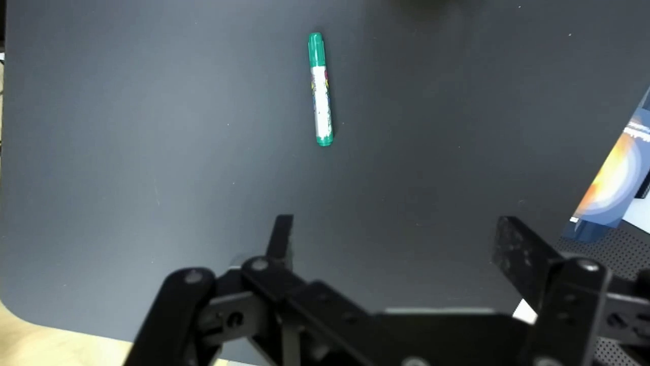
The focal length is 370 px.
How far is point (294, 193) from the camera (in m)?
0.460
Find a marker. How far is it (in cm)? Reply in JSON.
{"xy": [321, 90], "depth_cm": 40.2}
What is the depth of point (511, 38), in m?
0.417
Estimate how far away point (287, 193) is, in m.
0.459
